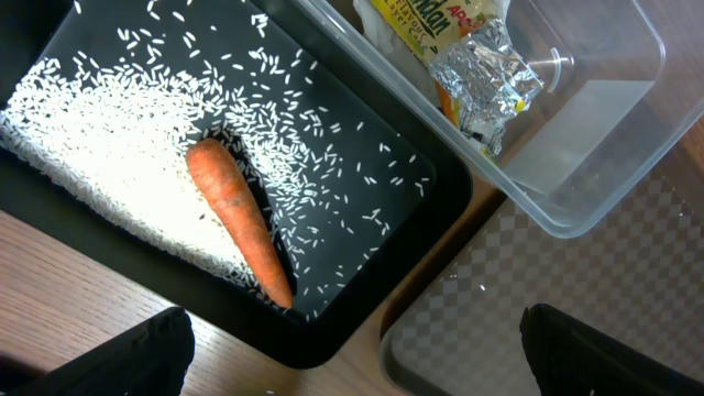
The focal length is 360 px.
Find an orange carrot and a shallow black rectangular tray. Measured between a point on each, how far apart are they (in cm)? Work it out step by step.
Orange carrot: at (213, 171), depth ≈ 21.8 cm
Shallow black rectangular tray: at (301, 342), depth ≈ 28.3 cm
Offset in the image plane ≈ 13.9 cm
Depth offset = 28.3 - 21.8 = 6.5 cm
Total distance = sqrt(offset in the image plane^2 + depth offset^2) = sqrt(13.9^2 + 6.5^2) = 15.3 cm
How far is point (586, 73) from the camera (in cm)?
25.1
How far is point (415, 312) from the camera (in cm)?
30.5
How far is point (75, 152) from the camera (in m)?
0.227
